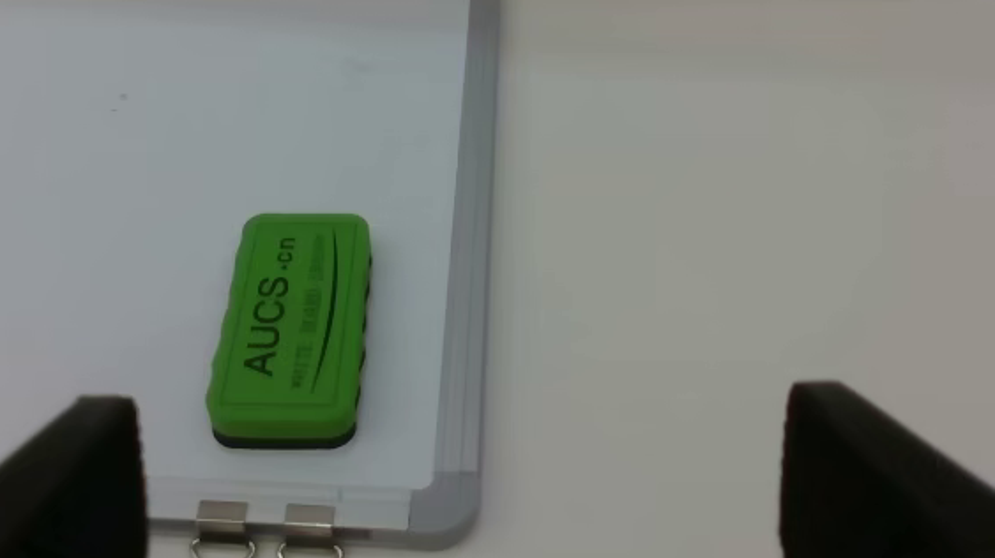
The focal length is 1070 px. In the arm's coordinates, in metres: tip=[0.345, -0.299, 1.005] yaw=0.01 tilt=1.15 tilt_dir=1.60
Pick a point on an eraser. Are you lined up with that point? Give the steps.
Eraser: pixel (290, 329)
Going straight down, the gripper lands: below the image
Error right in the image ≈ -0.059 m
Error up in the image ≈ 0.196 m
Image right, in the arm's axes = (cos(yaw), sin(yaw)) = (cos(0.01), sin(0.01)) = (1.000, 0.010)
Image up, in the arm's axes = (-sin(yaw), cos(yaw)) = (-0.010, 1.000)
Move = error right × image right + error up × image up = -0.059 × (1.000, 0.010) + 0.196 × (-0.010, 1.000) = (-0.061, 0.195) m
New position = tip + move = (0.345, -0.299) + (-0.061, 0.195) = (0.284, -0.104) m
Distance to move = √((-0.061)² + 0.195²) = 0.204 m
Lined up (within 0.02 m)? 0.204 ≥ 0.02, so no
